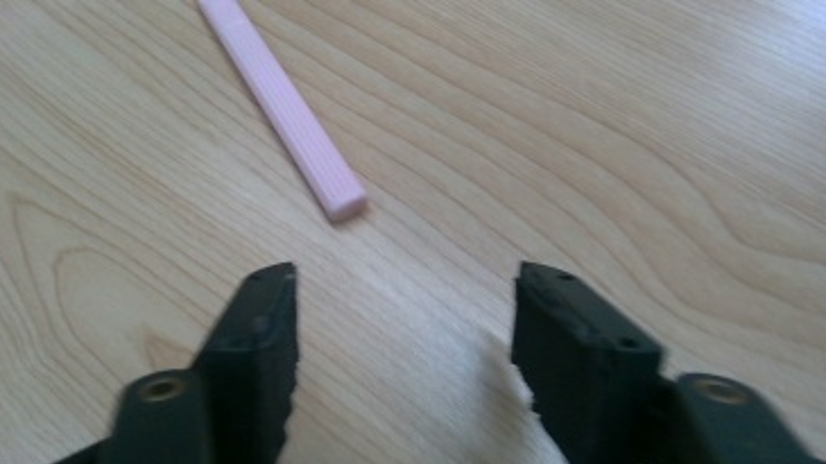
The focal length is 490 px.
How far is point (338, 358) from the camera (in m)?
0.127
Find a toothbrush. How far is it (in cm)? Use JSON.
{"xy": [288, 107], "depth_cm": 15.6}
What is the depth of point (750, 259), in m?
0.128
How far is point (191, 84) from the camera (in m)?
0.171
